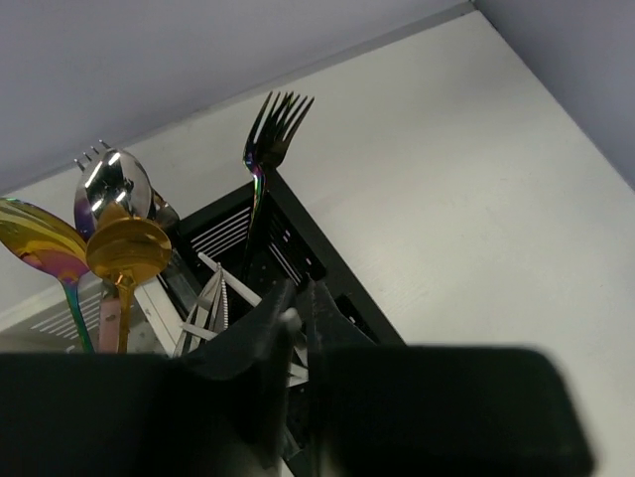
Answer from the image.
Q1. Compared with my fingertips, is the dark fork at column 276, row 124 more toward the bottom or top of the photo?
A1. top

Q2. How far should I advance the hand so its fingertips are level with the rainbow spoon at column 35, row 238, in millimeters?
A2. 37 millimeters

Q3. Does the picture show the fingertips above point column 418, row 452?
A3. yes

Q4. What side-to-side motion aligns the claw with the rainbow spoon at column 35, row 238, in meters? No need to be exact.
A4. left 0.13 meters

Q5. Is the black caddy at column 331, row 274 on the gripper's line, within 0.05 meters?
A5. no

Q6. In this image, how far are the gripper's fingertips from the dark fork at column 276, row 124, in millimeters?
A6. 137 millimeters

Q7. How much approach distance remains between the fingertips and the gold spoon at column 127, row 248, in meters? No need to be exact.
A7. 0.04 meters

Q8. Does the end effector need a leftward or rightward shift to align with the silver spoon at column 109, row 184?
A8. left

